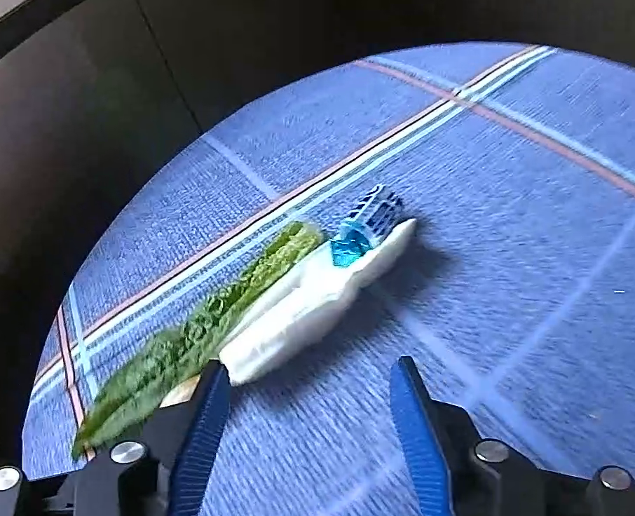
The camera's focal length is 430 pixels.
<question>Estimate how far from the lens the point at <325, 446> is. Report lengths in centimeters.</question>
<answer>About 16.5 centimeters.</answer>
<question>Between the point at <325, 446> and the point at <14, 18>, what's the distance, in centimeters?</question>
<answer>They're about 48.2 centimeters apart.</answer>
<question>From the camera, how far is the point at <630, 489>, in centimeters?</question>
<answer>It's roughly 5.9 centimeters from the lens.</answer>
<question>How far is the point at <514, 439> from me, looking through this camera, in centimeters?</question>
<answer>Roughly 14.5 centimeters.</answer>
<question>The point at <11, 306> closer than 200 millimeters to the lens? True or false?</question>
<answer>False.</answer>
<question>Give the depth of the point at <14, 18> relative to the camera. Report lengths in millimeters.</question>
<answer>It's about 314 millimeters away.</answer>
